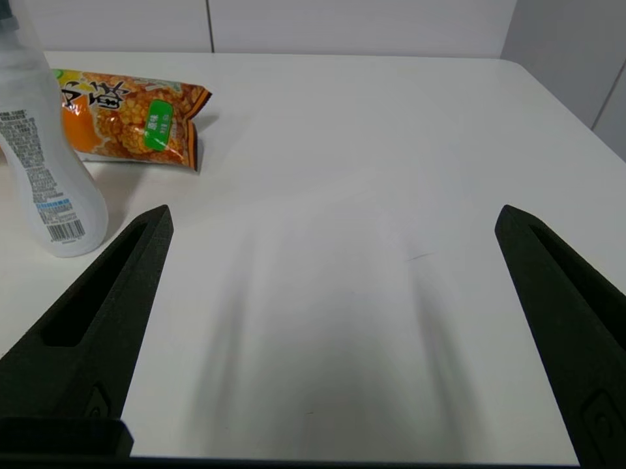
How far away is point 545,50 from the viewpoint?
536 millimetres

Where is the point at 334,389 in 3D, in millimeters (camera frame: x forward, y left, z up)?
(228, -12, -84)

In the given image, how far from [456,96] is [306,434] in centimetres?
42.2

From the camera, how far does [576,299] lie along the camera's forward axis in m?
0.10

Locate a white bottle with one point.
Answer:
[39, 156]

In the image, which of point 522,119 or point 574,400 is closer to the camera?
point 574,400

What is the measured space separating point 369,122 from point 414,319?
0.24 m

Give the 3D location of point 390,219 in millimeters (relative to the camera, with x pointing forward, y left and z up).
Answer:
(327, -59, 11)

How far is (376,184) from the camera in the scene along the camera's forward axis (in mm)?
360

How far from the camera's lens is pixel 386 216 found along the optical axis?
329 millimetres

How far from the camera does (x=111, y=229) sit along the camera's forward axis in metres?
0.30

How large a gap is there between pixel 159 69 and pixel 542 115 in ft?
1.50

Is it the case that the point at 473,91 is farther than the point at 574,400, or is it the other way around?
the point at 473,91

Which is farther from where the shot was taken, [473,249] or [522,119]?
[522,119]

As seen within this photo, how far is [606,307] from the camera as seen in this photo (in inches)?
3.89

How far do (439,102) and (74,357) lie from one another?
480 mm

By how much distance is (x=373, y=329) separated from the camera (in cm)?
25.5

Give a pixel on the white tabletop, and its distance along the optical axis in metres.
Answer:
[371, 150], 0.398 metres

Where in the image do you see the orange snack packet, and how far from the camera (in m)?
(130,120), 0.332 m

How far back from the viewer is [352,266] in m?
0.29
